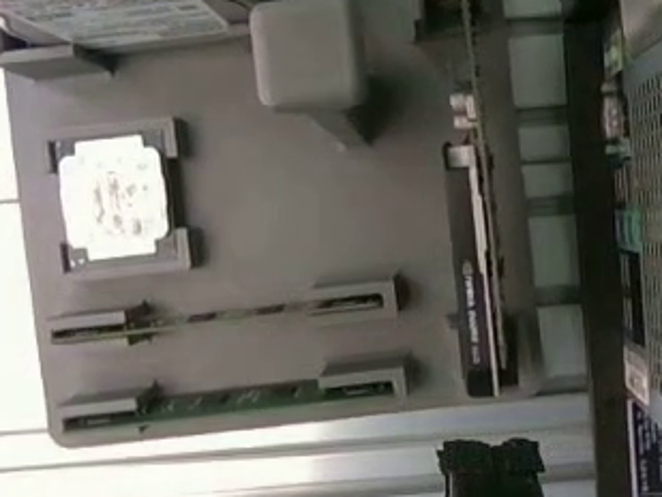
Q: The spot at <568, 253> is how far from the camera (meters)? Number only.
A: 0.362
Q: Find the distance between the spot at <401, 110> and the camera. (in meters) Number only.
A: 0.360
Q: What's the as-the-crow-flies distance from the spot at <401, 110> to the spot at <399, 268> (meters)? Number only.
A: 0.068
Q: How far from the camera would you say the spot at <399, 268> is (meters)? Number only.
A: 0.362
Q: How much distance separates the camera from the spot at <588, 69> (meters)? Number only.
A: 0.340
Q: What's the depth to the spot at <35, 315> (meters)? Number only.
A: 0.387
